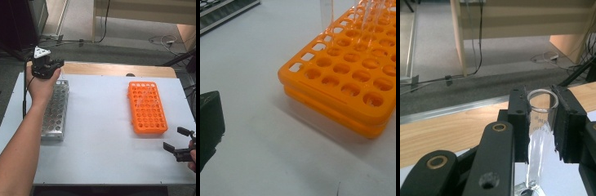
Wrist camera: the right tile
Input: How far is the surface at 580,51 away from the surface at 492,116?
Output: 165.3cm
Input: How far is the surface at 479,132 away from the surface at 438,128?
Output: 7.5cm
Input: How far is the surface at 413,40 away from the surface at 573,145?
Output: 234.6cm
